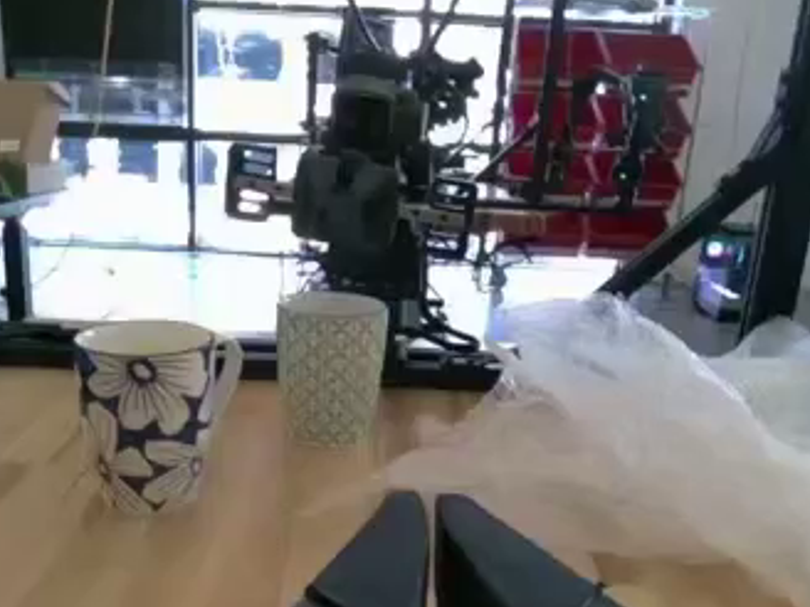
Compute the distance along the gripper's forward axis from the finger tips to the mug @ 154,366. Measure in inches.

roughly 11.8 in

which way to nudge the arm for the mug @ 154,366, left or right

left

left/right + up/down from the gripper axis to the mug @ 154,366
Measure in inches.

left: 4.7 in, down: 2.8 in

